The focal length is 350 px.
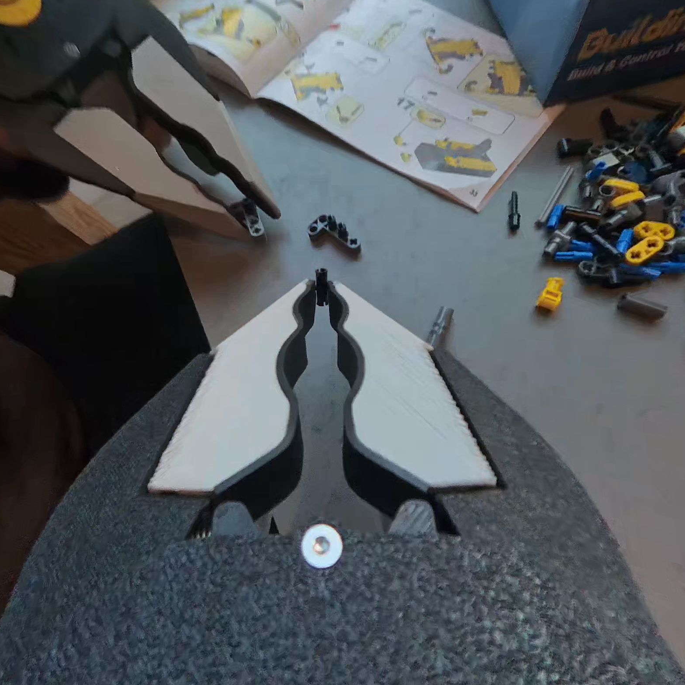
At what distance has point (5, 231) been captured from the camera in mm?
686

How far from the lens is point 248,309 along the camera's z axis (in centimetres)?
19.5

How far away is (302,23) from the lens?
0.800 ft

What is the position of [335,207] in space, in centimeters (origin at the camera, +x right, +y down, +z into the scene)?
(-0.6, -8.2, 20.8)

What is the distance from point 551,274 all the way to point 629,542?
0.12 m

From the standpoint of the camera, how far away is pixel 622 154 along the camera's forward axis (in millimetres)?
191

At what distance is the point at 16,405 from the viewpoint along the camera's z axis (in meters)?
0.25

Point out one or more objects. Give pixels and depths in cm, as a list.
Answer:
- beam (246, 214): 18.9 cm
- small black pin (321, 275): 14.2 cm
- yellow connector (550, 293): 17.3 cm

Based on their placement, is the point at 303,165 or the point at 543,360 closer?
the point at 543,360

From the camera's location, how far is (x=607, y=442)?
157 millimetres

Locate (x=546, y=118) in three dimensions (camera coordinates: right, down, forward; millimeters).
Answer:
(120, -133, 207)

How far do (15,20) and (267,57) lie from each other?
0.15m

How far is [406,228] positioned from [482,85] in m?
0.12

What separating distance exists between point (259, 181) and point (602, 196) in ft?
0.58

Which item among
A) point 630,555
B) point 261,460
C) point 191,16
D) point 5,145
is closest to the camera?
point 261,460

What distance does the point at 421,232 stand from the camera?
19.7 cm

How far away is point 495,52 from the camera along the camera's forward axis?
22.6 centimetres

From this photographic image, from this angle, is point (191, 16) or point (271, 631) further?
point (191, 16)
